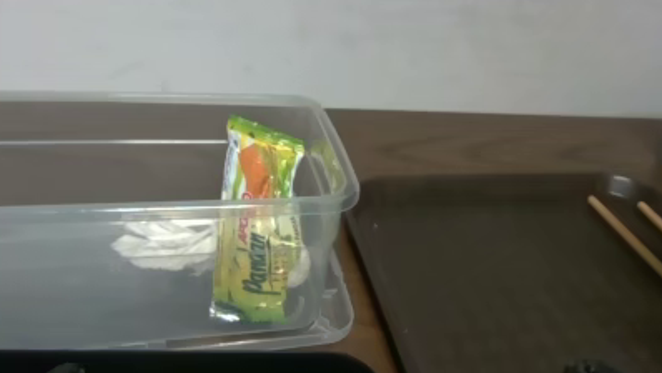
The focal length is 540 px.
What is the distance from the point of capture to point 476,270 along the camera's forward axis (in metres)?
0.39

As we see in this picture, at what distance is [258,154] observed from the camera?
35.3 centimetres

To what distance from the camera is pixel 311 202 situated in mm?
268

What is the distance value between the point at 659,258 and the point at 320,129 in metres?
0.29

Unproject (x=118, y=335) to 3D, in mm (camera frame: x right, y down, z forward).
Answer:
(-115, 81, 288)

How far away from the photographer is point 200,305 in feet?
0.97

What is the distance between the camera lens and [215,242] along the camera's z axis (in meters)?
0.27

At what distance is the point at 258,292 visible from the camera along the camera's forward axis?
0.30 m

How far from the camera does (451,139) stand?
580mm

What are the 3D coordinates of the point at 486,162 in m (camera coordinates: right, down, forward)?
(0.155, -0.024, 0.541)

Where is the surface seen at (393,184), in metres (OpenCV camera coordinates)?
(0.053, -0.002, 0.463)

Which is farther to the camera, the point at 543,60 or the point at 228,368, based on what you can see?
the point at 543,60

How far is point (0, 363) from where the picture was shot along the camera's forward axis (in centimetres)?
23.6

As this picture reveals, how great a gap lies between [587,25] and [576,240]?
307mm

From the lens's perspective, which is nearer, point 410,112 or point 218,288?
point 218,288

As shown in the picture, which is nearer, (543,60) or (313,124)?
(313,124)

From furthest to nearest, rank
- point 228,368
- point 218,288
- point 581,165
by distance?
point 581,165 → point 218,288 → point 228,368

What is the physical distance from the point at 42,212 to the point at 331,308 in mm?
175

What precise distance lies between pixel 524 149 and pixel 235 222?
406 millimetres

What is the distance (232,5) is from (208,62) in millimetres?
64

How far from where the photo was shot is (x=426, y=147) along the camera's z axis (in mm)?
555

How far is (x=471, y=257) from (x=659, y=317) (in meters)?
0.13

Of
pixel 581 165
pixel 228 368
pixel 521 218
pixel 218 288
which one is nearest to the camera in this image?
pixel 228 368
